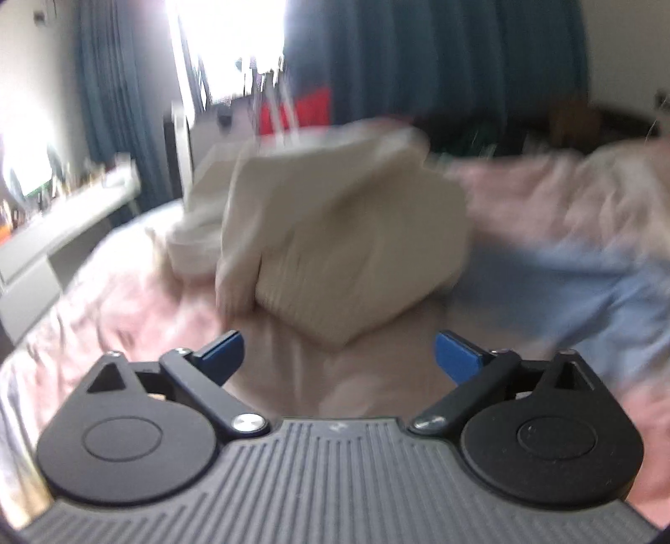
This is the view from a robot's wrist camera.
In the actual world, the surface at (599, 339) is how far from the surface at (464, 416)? 0.25 m
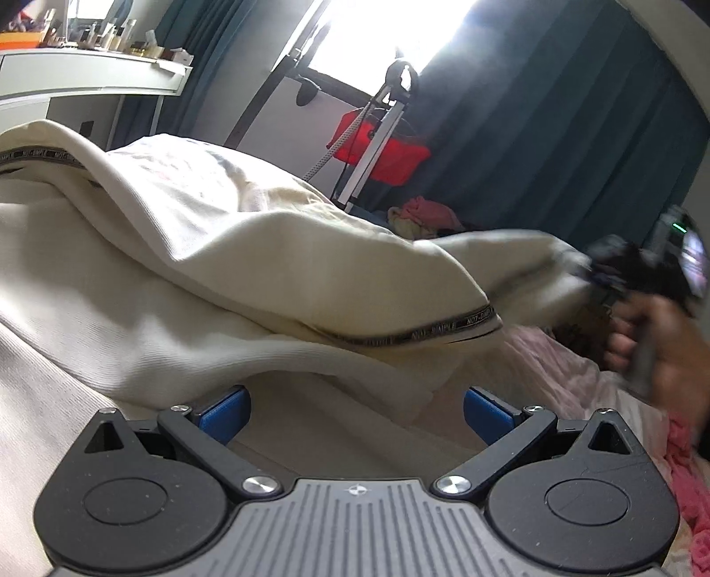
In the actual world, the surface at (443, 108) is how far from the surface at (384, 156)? 0.54 m
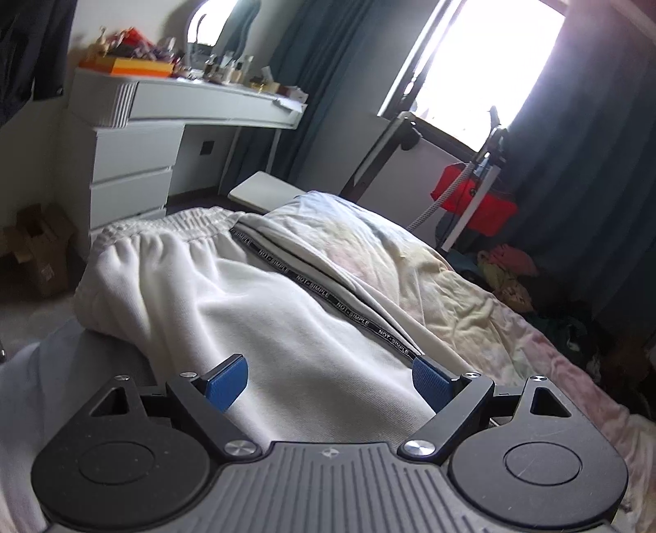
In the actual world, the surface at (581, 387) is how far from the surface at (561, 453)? 0.79 m
